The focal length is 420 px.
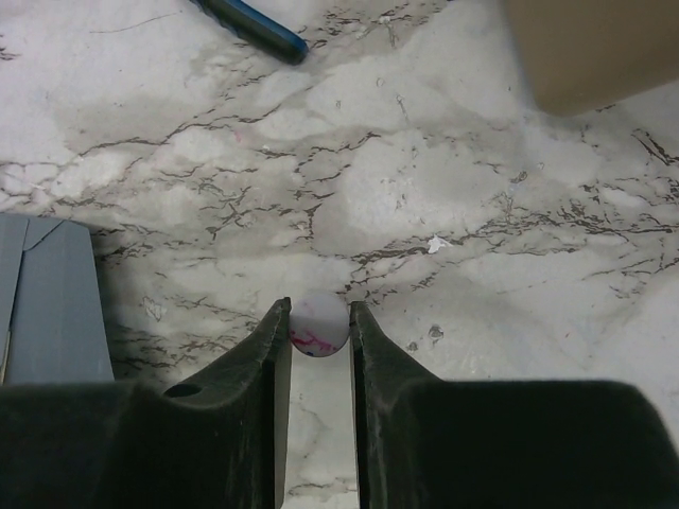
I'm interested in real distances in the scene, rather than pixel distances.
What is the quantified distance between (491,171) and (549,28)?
55 millimetres

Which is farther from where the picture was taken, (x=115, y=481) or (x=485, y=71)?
(x=485, y=71)

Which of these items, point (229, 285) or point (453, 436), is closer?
point (453, 436)

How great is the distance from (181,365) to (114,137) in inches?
3.95

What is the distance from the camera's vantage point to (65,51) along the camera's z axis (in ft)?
0.55

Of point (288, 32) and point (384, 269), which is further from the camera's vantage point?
point (384, 269)

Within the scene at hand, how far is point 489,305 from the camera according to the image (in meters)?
0.18

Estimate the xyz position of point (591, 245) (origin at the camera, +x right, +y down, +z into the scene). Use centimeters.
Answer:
(10.5, -0.5, 17.5)

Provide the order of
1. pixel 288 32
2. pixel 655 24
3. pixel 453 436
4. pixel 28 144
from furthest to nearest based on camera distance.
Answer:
pixel 28 144 > pixel 288 32 > pixel 655 24 > pixel 453 436

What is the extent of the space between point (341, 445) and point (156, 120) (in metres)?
0.16

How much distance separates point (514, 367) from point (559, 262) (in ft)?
0.16

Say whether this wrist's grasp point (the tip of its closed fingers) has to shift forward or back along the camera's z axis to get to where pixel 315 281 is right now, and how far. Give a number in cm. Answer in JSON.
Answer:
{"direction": "forward", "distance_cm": 2.8}

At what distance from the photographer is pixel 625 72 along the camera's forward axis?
108mm

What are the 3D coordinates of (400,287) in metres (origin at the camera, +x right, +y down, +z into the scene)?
(0.024, 0.013, 0.177)

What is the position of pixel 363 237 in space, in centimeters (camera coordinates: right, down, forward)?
(0.9, -0.9, 17.5)

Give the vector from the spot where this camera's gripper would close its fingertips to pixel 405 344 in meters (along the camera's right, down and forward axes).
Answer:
(0.033, 0.018, 0.030)

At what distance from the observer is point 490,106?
0.555ft

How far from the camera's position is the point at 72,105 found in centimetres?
16.9

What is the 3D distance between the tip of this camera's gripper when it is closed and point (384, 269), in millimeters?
38

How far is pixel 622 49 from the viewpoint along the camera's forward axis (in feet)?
0.34

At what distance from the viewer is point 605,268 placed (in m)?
0.18

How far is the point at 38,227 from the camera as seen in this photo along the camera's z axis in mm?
173

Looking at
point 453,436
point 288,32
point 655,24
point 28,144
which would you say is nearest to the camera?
point 453,436

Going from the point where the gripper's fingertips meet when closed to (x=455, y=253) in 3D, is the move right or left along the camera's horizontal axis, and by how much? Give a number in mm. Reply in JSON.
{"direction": "right", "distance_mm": 53}

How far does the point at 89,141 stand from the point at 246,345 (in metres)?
0.13

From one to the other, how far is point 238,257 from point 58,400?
0.14 metres

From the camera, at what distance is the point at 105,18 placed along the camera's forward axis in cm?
16.6
